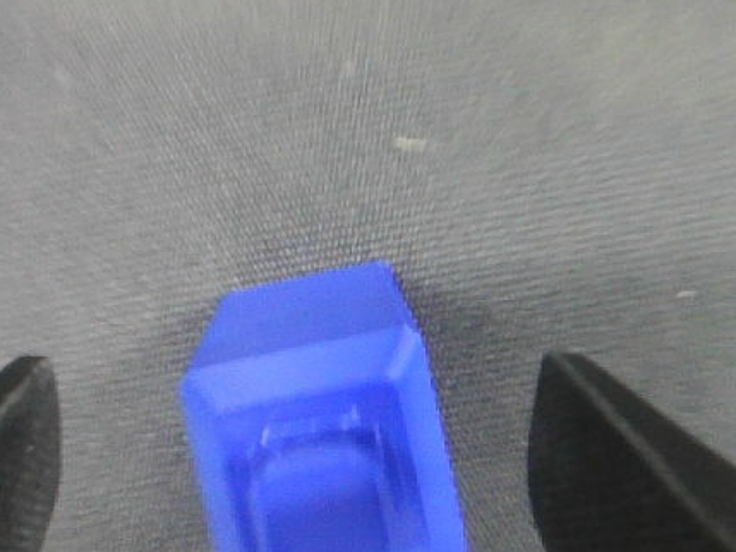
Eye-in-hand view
The surface at <453, 499> appears at a camera distance of 16.5 centimetres.
The surface at <364, 14> lies at roughly 21.5 centimetres from the camera.
The depth at the surface at <119, 237> is 22.0 centimetres.
Between the surface at <407, 275> and the surface at <410, 376>, the lens is nearest to the surface at <410, 376>.
In this image, the depth of the surface at <481, 379> is roughly 23.3 centimetres.
The surface at <218, 189> appears at a camera distance of 22.0 centimetres.
From the surface at <410, 376> to the surface at <218, 189> it is 8.6 centimetres.
